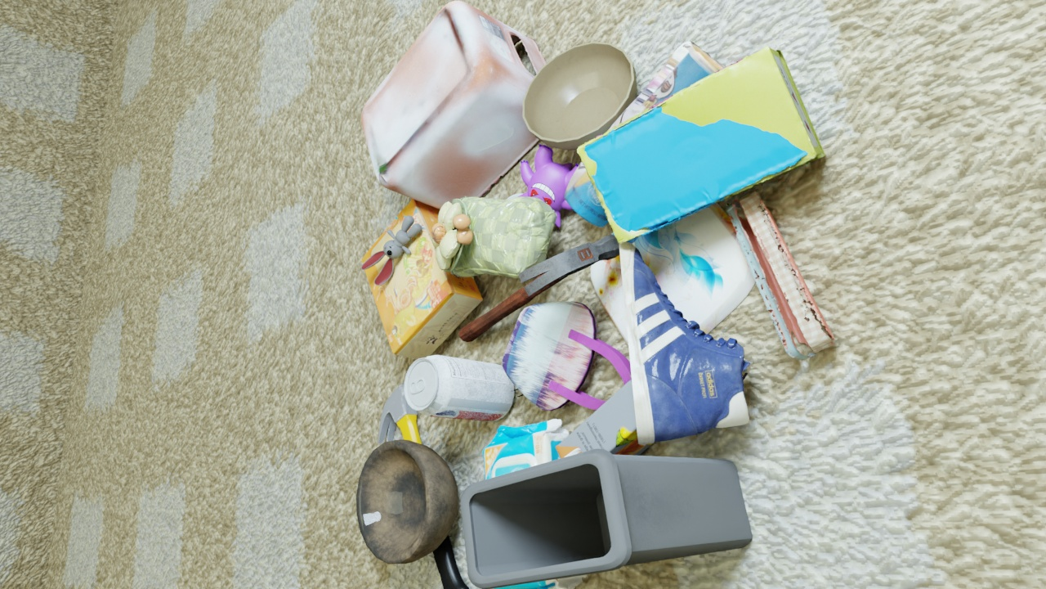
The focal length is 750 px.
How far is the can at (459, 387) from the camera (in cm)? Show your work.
Edge pixels: (403, 381), (514, 397)
Actual size ≈ 14.7 cm
Size in the image = √((514 - 403)² + (397 - 381)²) = 112 px
Depth = focal length · actual size / size in the image = 750 · 14.7 / 112 = 98.4 cm
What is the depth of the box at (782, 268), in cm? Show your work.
Edge pixels: (740, 198), (814, 354)
Actual size ≈ 17.3 cm
Size in the image = √((814 - 740)² + (354 - 198)²) = 173 px
Depth = focal length · actual size / size in the image = 750 · 17.3 / 173 = 75.0 cm
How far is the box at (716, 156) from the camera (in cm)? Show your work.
Edge pixels: (596, 189), (800, 98)
Actual size ≈ 23.2 cm
Size in the image = √((800 - 596)² + (189 - 98)²) = 223 px
Depth = focal length · actual size / size in the image = 750 · 23.2 / 223 = 78.0 cm
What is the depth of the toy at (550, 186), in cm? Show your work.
Edge pixels: (520, 163), (570, 209)
Actual size ≈ 9.0 cm
Size in the image = √((570 - 520)² + (209 - 163)²) = 68 px
Depth = focal length · actual size / size in the image = 750 · 9.0 / 68 = 99.3 cm
